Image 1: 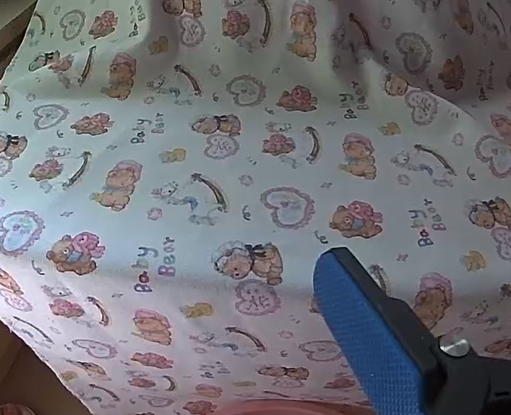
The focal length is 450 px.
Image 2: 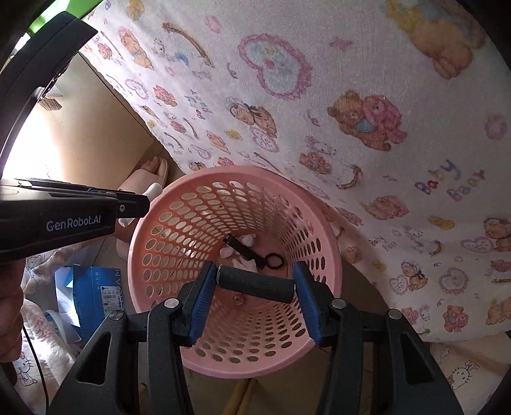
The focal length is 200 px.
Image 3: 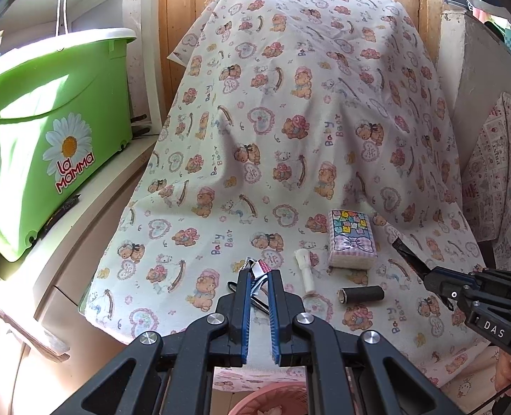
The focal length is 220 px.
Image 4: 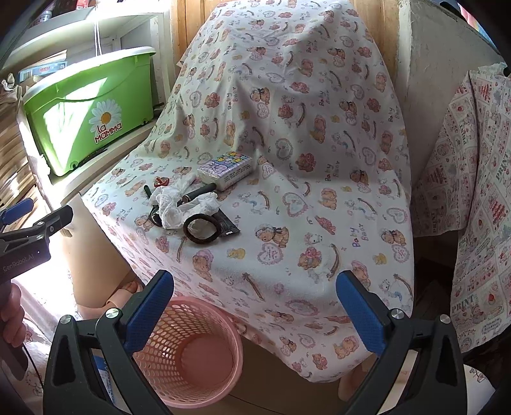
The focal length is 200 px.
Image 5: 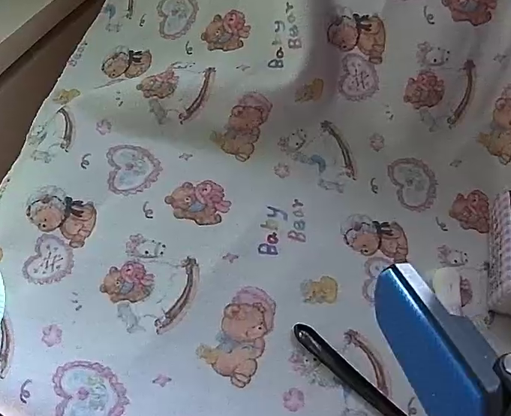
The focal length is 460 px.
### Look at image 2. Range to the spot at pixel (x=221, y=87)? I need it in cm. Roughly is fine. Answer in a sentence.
The spot at pixel (x=221, y=87) lies at roughly 10 centimeters from the camera.

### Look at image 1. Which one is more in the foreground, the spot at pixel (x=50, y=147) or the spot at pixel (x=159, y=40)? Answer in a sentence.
Checking the spot at pixel (x=50, y=147) against the spot at pixel (x=159, y=40), the one with less depth is the spot at pixel (x=50, y=147).

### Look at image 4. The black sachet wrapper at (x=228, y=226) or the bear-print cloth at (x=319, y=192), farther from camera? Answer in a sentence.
For the black sachet wrapper at (x=228, y=226) versus the bear-print cloth at (x=319, y=192), the deeper object is the bear-print cloth.

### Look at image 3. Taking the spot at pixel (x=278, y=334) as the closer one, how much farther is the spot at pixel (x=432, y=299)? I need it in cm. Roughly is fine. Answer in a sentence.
The range offset of the spot at pixel (x=432, y=299) beyond the spot at pixel (x=278, y=334) is 10 centimeters.

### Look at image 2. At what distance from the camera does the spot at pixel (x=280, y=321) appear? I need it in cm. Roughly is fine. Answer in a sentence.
The distance from the camera to the spot at pixel (x=280, y=321) is 26 centimeters.

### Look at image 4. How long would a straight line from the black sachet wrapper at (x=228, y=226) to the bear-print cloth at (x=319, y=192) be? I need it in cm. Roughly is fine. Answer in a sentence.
The 3D distance between the black sachet wrapper at (x=228, y=226) and the bear-print cloth at (x=319, y=192) comes to 14 centimeters.

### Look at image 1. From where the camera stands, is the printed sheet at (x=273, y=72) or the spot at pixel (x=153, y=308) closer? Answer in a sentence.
Looking at the printed sheet at (x=273, y=72) and the spot at pixel (x=153, y=308), the camera sits closer to the spot at pixel (x=153, y=308).

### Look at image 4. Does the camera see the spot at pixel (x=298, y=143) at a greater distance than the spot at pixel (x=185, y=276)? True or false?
true

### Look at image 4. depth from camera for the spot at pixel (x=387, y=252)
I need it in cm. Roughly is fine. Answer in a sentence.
The distance from the camera to the spot at pixel (x=387, y=252) is 19 centimeters.

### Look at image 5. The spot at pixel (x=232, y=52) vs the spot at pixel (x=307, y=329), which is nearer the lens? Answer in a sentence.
Comparing the spot at pixel (x=232, y=52) and the spot at pixel (x=307, y=329), the smaller distance from the camera belongs to the spot at pixel (x=307, y=329).

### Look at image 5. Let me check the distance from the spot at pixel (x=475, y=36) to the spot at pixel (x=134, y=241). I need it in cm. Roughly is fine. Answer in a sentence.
A straight line from the spot at pixel (x=475, y=36) to the spot at pixel (x=134, y=241) would be 22 centimeters long.

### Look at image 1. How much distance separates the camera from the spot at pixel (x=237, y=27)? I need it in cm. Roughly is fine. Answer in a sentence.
The range from the camera to the spot at pixel (x=237, y=27) is 35 centimeters.

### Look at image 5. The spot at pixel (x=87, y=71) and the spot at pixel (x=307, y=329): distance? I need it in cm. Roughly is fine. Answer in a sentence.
Going straight from the spot at pixel (x=87, y=71) to the spot at pixel (x=307, y=329) covers 22 centimeters.

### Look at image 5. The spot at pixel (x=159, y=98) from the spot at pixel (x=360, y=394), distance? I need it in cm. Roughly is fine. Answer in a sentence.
As the crow flies, the spot at pixel (x=159, y=98) to the spot at pixel (x=360, y=394) is 19 centimeters.

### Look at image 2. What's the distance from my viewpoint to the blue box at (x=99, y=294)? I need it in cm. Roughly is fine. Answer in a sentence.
The distance from the camera to the blue box at (x=99, y=294) comes out to 33 centimeters.

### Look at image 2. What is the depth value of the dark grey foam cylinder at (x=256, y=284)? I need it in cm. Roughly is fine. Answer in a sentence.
The estimated depth of the dark grey foam cylinder at (x=256, y=284) from the camera is 11 centimeters.

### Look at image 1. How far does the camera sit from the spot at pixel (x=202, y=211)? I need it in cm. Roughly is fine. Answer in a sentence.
The distance between the lens and the spot at pixel (x=202, y=211) is 27 centimeters.

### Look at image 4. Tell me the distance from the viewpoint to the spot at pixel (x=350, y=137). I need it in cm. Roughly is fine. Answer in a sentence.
The distance from the camera to the spot at pixel (x=350, y=137) comes out to 28 centimeters.

